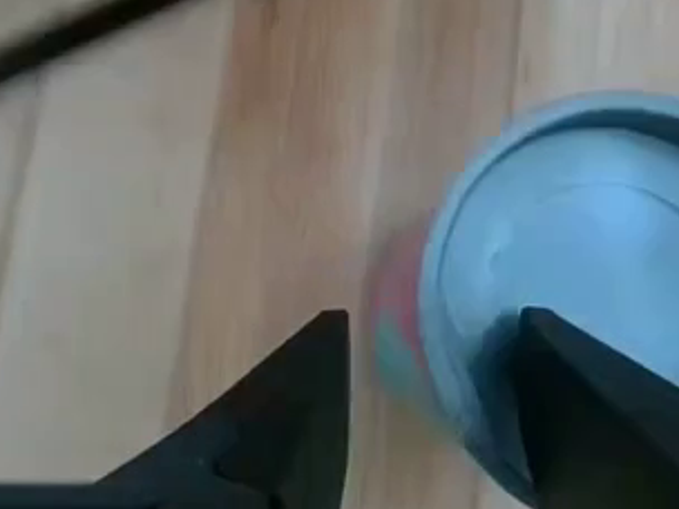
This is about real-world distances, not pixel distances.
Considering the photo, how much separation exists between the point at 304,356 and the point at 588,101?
0.190 feet

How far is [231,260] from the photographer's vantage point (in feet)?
0.610

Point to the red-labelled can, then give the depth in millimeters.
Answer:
(626, 295), 108 millimeters

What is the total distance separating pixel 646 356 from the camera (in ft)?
0.354

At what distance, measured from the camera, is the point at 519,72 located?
0.640 ft

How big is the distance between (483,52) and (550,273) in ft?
0.346

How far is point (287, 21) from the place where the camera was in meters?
0.195

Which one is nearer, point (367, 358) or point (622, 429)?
point (622, 429)

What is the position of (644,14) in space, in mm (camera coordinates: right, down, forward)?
(87, -69, 198)

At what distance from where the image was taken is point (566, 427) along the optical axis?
0.086 metres

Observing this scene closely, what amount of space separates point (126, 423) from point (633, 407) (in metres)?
0.137

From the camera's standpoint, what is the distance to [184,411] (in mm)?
181

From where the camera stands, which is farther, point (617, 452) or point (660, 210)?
point (660, 210)

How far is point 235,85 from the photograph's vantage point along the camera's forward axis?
0.192 meters

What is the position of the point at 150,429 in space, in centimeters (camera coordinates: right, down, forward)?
(-4.6, 4.3, 18.0)

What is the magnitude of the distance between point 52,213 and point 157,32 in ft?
0.181

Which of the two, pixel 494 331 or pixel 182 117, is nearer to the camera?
pixel 494 331

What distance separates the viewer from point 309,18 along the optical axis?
0.195 metres
